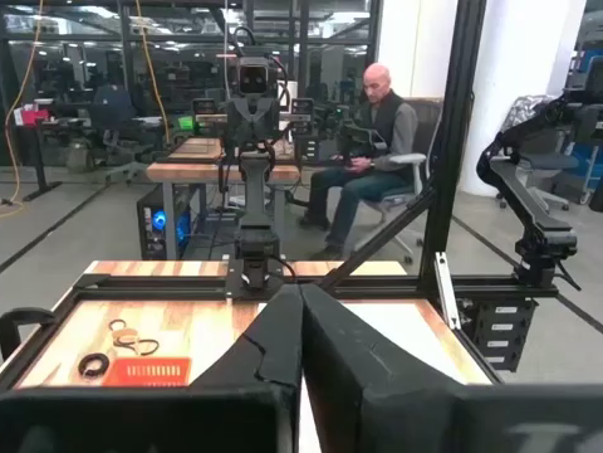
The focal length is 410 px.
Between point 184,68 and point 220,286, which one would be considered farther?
point 184,68

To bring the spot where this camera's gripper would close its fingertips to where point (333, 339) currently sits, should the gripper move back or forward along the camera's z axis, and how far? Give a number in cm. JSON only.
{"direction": "back", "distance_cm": 3.6}

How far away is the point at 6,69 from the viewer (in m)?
4.11

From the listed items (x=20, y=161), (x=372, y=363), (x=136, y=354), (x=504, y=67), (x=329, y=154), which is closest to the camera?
(x=372, y=363)

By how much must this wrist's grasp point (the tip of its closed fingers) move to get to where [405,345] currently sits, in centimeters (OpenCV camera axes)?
(17.5, 18.4, 60.0)

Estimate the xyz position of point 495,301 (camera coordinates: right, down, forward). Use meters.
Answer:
(0.397, 0.154, 0.868)

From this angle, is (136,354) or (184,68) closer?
(136,354)

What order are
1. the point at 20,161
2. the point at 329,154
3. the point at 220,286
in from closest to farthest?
the point at 220,286 → the point at 329,154 → the point at 20,161

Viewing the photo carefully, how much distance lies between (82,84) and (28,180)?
137.0 cm

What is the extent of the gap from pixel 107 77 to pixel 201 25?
1.19 metres

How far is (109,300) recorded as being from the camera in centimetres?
80.0

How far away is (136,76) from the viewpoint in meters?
4.38

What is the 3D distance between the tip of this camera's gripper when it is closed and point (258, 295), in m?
0.73

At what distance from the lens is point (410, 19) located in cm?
404.6

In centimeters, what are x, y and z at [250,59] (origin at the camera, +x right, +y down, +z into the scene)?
(-7.6, -24.7, 59.9)

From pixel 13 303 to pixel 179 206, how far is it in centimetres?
116.8

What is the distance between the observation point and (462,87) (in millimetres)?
732

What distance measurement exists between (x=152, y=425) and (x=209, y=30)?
5.00m

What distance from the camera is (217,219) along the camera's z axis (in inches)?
120.30

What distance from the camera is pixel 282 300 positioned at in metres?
0.09

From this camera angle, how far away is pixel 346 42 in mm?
4440

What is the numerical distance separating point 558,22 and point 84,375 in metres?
4.59

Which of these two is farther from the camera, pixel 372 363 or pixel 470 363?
pixel 470 363

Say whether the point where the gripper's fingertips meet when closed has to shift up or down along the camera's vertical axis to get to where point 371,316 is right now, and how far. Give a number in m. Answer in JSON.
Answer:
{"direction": "down", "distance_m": 0.152}

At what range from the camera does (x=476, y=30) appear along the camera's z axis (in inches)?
27.57

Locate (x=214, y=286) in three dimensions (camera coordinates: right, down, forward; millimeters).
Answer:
(-186, 127, 850)

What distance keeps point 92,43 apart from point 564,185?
16.795 ft
